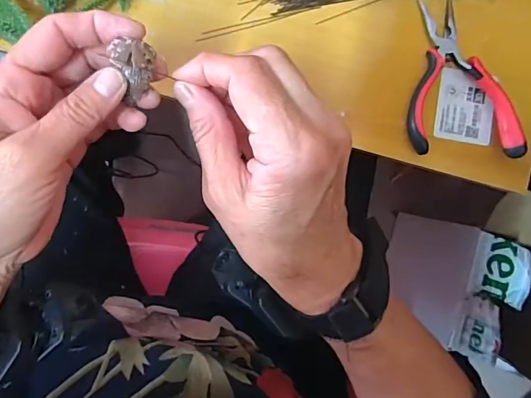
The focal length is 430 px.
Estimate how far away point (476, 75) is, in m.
0.33
